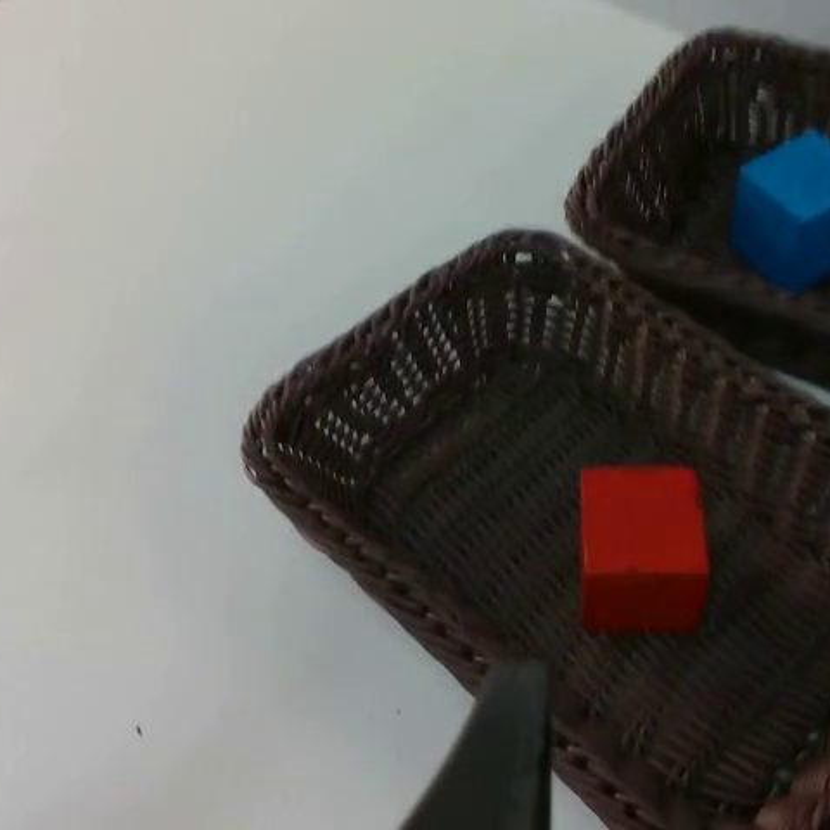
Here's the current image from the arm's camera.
Q1. How big is the red cube seen at x=644, y=549 along its longest side?
(1) 6.9 centimeters
(2) 15.2 centimeters
(3) 1.4 centimeters
(4) 3.2 centimeters
A1. 1

Q2. Jaw opening for the red cube seen at x=644, y=549?
(1) 4.8 centimeters
(2) 2.2 centimeters
A2. 1

